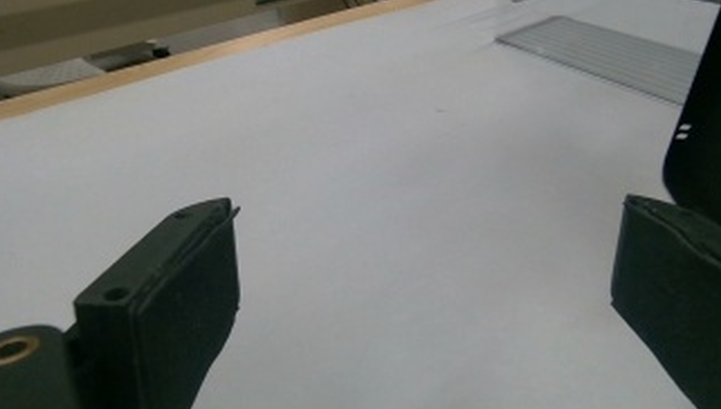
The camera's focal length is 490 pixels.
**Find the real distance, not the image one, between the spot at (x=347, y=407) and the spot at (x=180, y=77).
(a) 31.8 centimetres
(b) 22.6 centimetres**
(a)

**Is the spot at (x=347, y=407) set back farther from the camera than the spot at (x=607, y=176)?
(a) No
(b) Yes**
(a)

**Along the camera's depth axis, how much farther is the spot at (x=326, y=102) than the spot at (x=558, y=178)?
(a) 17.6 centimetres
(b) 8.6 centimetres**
(b)

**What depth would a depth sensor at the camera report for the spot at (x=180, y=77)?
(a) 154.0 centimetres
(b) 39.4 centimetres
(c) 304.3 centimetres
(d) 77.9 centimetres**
(b)

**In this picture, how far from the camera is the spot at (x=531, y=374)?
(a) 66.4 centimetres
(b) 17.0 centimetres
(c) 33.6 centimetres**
(b)

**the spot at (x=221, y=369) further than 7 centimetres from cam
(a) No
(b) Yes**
(b)

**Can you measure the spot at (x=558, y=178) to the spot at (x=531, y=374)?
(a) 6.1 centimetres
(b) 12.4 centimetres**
(b)

